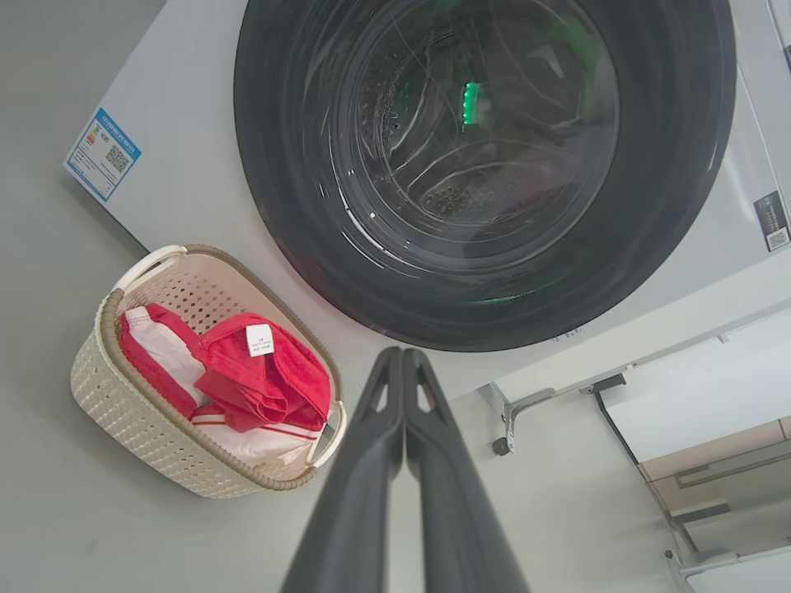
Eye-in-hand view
Q1. Does the blue sticker measure less than 10 centimeters from side to side?
A1. yes

Q2. Which has the lower depth value, the blue sticker or the white tag?
A2. the white tag

Q3. How far is the blue sticker from the white tag?
A3. 36.7 centimeters

